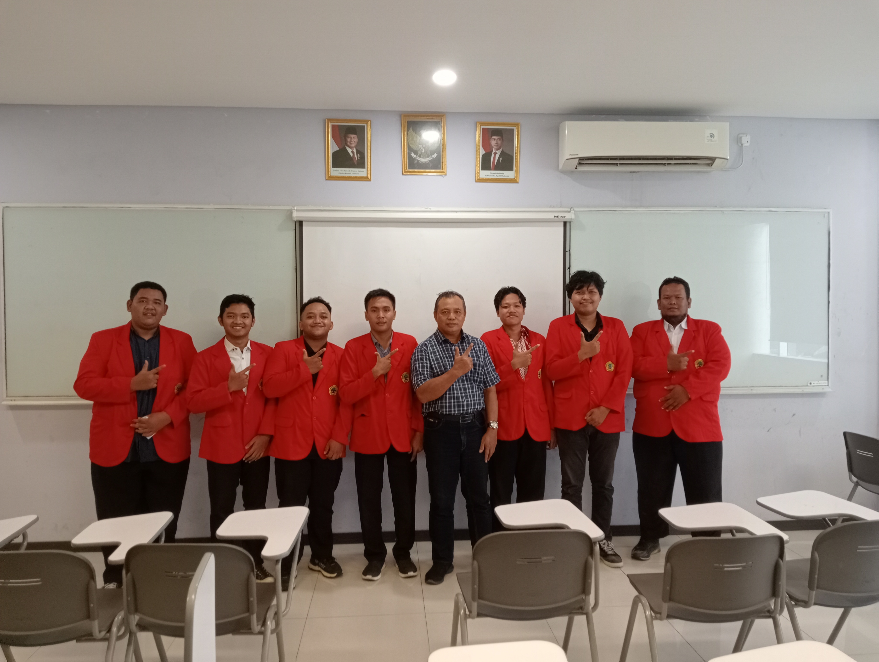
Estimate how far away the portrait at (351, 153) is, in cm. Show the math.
Endpoints: (348, 119), (348, 180)
True size ≈ 39.9 cm
Apparent size = 180 - 119 = 61 px
Focal length ≈ 710 px
Distance = focal length × true size / apparent size = 710 × 39.9 / 61 = 464.4 cm
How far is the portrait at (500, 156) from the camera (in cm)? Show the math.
Endpoints: (497, 122), (497, 182)
True size ≈ 39.9 cm
Apparent size = 182 - 122 = 60 px
Distance = focal length × true size / apparent size = 710 × 39.9 / 60 = 472.1 cm
